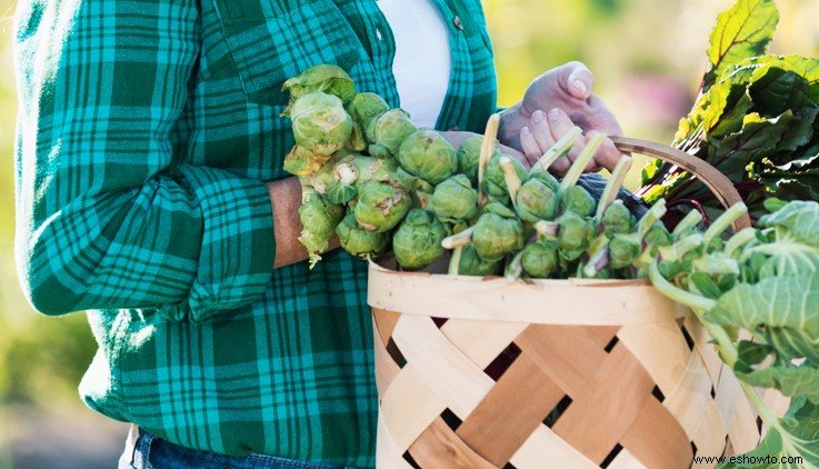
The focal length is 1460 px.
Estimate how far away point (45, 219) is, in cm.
132.2
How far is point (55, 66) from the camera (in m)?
1.330
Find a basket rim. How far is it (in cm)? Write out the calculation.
Location: (520, 298)
Edge pixels: (367, 291), (689, 309)
Apparent span = √((689 − 367)² + (309 − 291)²) = 323 px
Actual span ≈ 26.2 cm
Distance = focal length × actual span ÷ apparent span = 1460 × 26.2 ÷ 323 = 118.4 cm
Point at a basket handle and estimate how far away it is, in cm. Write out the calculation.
Location: (692, 168)
Edge pixels: (610, 137), (750, 217)
Apparent span = √((750 − 610)² + (217 − 137)²) = 161 px
Actual span ≈ 14.3 cm
Distance = focal length × actual span ÷ apparent span = 1460 × 14.3 ÷ 161 = 129.7 cm
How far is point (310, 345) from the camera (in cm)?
145.7
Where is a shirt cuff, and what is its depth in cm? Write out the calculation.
Location: (228, 243)
Edge pixels: (219, 313), (237, 175)
Apparent span = √((237 − 219)² + (313 − 175)²) = 139 px
Actual span ≈ 13.1 cm
Distance = focal length × actual span ÷ apparent span = 1460 × 13.1 ÷ 139 = 137.6 cm
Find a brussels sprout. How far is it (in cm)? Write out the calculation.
Location: (318, 222)
Edge pixels: (311, 266), (318, 193)
Apparent span = √((318 − 311)² + (266 − 193)²) = 73 px
Actual span ≈ 6.4 cm
Distance = focal length × actual span ÷ apparent span = 1460 × 6.4 ÷ 73 = 128.0 cm
